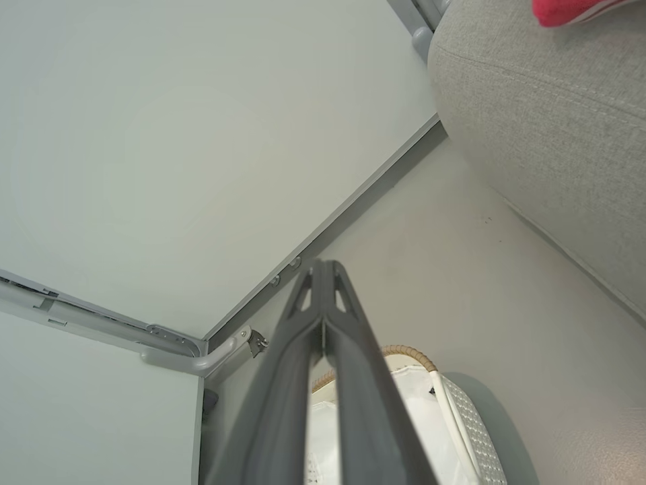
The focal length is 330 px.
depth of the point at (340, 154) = 72.3 centimeters
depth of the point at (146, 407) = 73.3 centimeters
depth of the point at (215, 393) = 94.5 centimeters
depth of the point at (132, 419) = 69.5 centimeters
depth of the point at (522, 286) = 49.5 centimeters
